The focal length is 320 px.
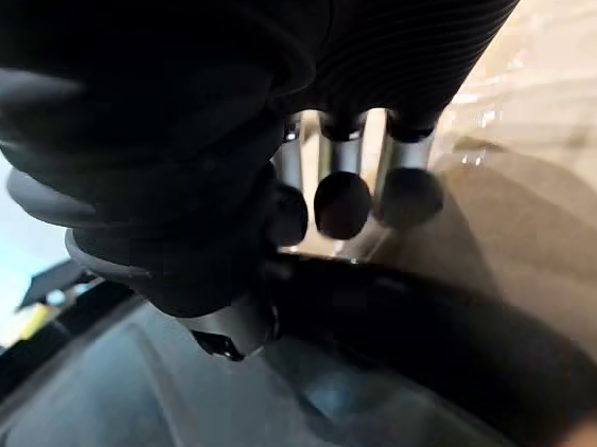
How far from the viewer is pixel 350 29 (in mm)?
63

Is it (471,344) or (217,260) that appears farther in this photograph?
(471,344)

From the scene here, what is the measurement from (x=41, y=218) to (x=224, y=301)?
0.04 meters

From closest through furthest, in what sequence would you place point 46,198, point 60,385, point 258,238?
point 46,198 < point 258,238 < point 60,385

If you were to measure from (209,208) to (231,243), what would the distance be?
11 mm

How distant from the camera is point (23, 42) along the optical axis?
3.7cm

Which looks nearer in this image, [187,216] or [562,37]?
[187,216]

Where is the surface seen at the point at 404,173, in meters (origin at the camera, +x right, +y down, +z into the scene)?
(0.039, -0.018, 0.118)

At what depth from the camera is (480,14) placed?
0.199ft

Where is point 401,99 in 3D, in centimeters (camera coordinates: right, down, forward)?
(2.8, -3.4, 8.8)

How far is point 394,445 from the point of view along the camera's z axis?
96 mm

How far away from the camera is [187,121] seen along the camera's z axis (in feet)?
0.16

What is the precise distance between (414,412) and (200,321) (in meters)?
0.07

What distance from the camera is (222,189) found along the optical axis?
0.211 ft

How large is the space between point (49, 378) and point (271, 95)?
0.723 feet

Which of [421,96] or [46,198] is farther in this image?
[421,96]

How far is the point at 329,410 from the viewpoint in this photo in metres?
0.11

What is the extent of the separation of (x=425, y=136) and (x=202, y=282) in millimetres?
87

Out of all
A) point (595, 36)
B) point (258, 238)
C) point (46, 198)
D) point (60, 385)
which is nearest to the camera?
point (46, 198)

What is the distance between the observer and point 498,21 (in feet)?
0.22

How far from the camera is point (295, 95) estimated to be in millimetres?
87

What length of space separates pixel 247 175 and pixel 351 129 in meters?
0.06

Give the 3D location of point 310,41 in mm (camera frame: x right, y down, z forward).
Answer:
(2, -34, 61)
